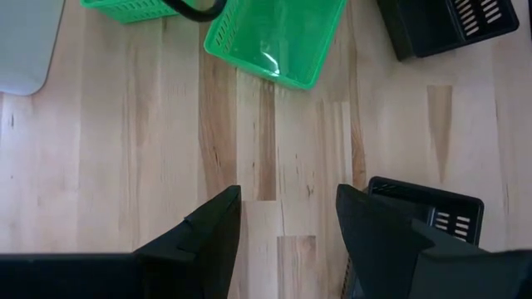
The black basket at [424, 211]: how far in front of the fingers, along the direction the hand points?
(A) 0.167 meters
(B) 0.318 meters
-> (A)
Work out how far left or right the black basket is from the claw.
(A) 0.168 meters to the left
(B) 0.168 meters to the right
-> (B)
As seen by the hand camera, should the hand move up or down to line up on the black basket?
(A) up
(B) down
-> (B)
